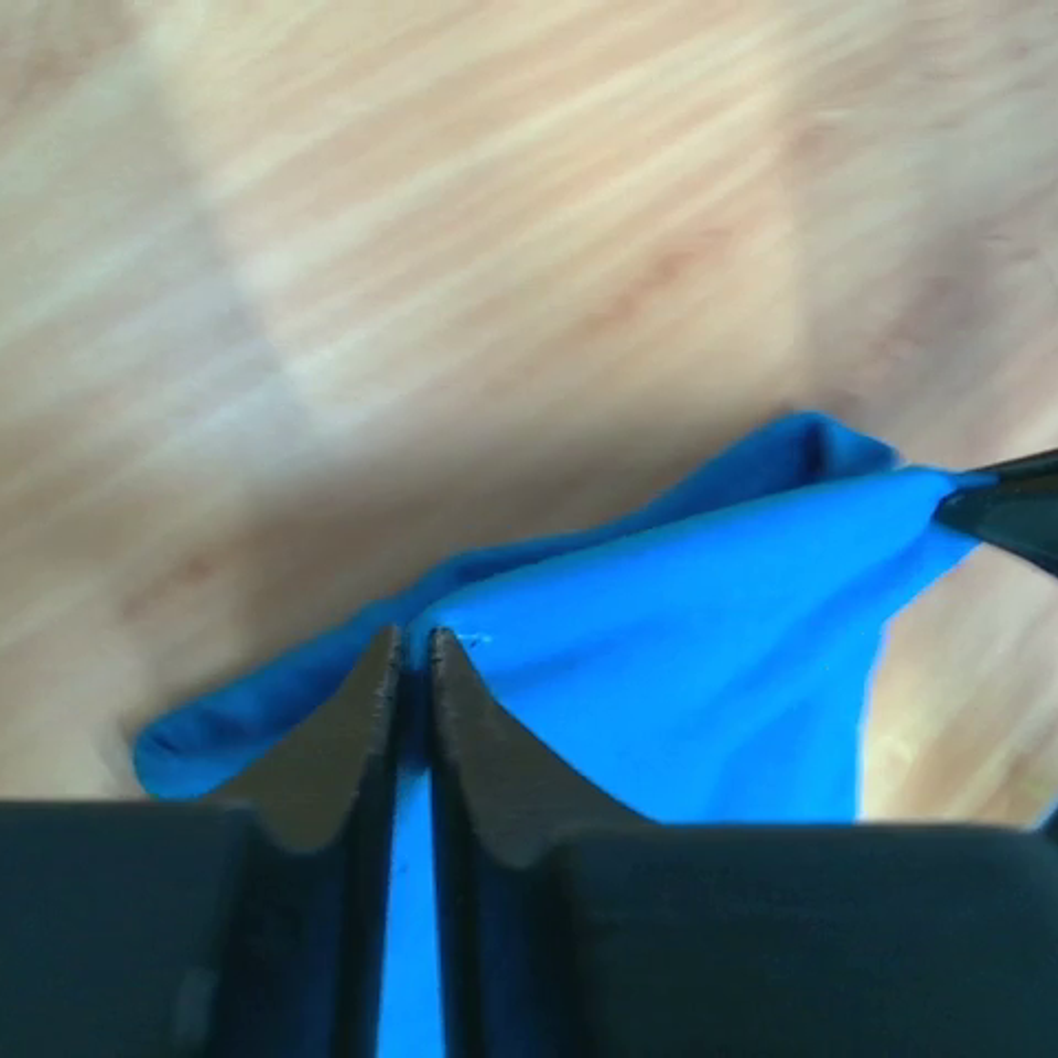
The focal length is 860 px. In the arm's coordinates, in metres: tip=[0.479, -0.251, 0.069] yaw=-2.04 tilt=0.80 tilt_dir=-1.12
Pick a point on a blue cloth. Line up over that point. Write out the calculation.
Blue cloth: at (686, 644)
Spot straight below the gripper: (291, 575)
Offset right in the picture: about 0.100 m
Offset up in the picture: about -0.027 m
Picture right, in the arm's axes = (cos(yaw), sin(yaw)) = (cos(-2.04), sin(-2.04)) = (-0.452, -0.892)
Picture up, in the arm's axes = (-sin(yaw), cos(yaw)) = (0.892, -0.452)
Move = offset right * picture right + offset up * picture up = 0.100 * (-0.452, -0.892) + (-0.027) * (0.892, -0.452) = (-0.069, -0.077) m
Goal = tip + move = (0.479, -0.251) + (-0.069, -0.077) = (0.410, -0.328) m
Distance to move = sqrt((-0.069)^2 + (-0.077)^2) = 0.103 m
Lined up to begin with (within 0.02 m)? 0.103 >= 0.02, so no
